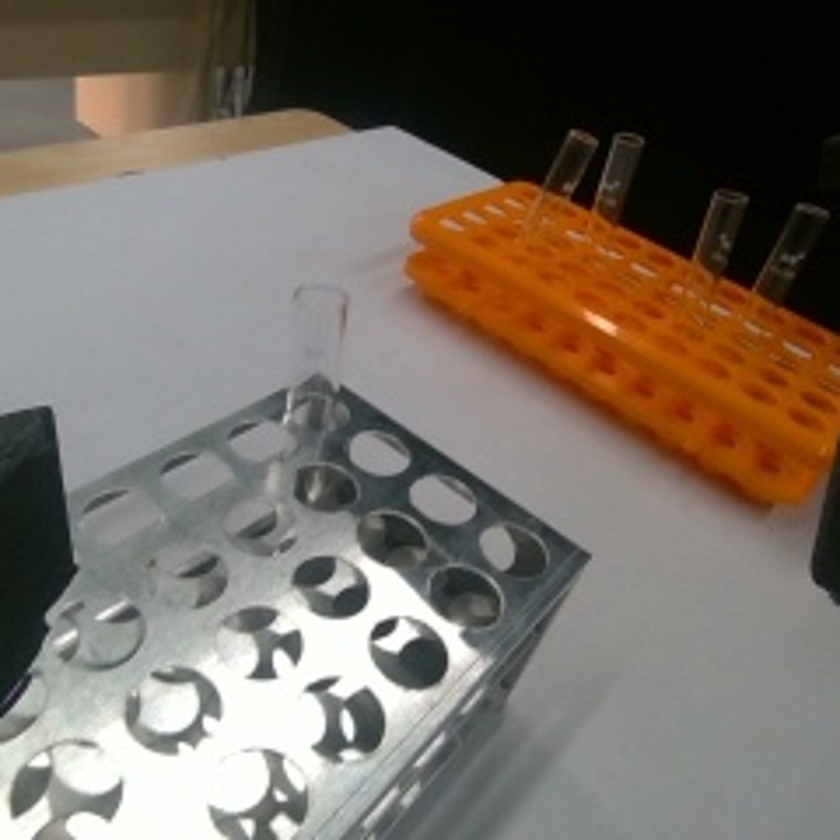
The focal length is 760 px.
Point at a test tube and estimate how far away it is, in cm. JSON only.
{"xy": [320, 302], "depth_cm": 20.5}
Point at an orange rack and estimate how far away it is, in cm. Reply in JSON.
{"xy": [719, 372], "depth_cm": 36.0}
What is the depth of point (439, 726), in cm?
15.9
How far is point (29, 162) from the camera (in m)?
0.53
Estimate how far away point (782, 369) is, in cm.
37.0
